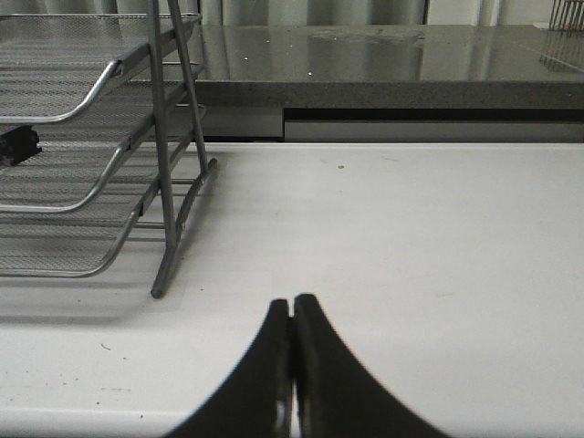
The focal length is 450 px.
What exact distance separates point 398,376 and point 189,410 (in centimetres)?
14.3

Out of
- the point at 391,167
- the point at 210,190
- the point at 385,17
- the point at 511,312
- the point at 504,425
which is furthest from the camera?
the point at 385,17

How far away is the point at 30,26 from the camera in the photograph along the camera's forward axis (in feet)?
1.863

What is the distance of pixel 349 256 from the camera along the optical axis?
43.6 centimetres

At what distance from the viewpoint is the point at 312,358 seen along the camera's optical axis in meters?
0.082

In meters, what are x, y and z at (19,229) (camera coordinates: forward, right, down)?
(0.463, -0.275, 0.022)

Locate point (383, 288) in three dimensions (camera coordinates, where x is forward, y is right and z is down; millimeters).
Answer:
(395, 83, 71)

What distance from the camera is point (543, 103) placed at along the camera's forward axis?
64.5cm

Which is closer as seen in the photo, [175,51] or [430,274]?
[430,274]

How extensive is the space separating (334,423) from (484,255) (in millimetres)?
418

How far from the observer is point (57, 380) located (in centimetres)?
31.2

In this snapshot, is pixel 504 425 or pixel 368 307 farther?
pixel 368 307

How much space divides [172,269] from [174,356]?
0.101 meters

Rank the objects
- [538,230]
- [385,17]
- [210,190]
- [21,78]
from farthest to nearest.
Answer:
[385,17] > [210,190] > [538,230] > [21,78]

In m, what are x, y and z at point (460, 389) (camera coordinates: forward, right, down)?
(0.305, 0.115, 0.122)

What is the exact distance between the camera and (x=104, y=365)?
32.3 centimetres

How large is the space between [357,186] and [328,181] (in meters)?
0.038

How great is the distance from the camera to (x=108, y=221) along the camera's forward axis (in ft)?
1.522

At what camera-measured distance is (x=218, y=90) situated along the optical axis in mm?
652

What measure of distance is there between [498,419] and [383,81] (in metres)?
0.475

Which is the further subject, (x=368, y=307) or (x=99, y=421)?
(x=368, y=307)

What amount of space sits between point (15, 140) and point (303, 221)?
280 millimetres

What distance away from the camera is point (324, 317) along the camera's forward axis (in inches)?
3.88
